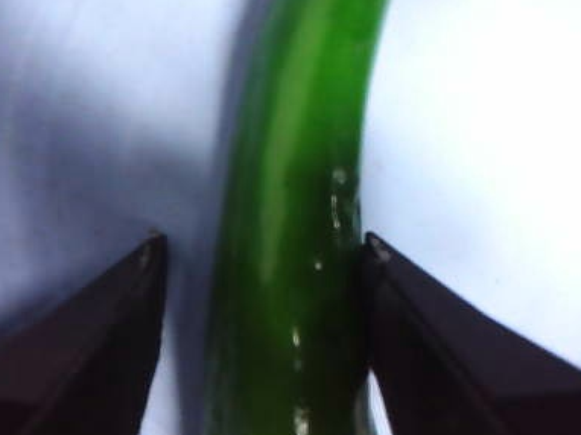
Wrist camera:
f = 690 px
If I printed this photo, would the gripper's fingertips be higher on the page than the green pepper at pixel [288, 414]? yes
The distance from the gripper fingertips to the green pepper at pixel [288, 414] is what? 30 mm
